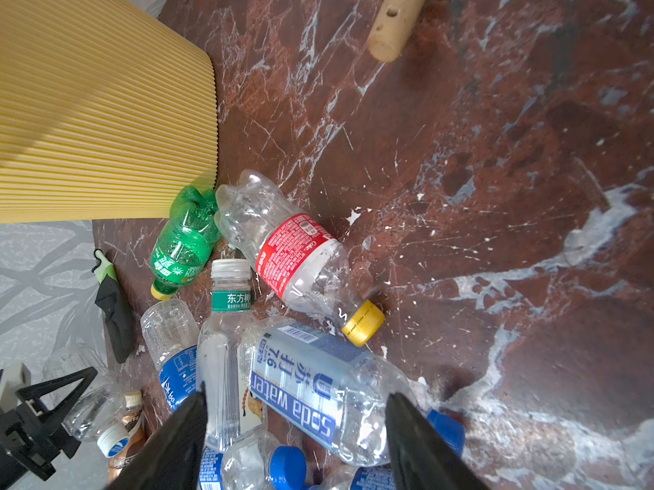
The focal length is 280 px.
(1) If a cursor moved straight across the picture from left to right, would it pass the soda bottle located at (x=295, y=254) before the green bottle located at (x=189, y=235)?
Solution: no
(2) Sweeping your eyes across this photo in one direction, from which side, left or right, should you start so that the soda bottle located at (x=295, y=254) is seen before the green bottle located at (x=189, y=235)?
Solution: right
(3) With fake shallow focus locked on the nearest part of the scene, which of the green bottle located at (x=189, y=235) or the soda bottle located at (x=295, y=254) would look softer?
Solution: the green bottle
